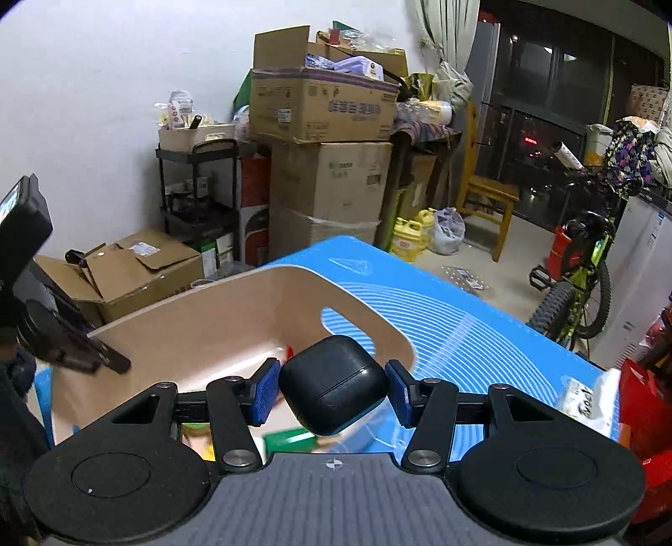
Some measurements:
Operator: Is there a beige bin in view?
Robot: Yes
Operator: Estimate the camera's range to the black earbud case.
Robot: 12.2 centimeters
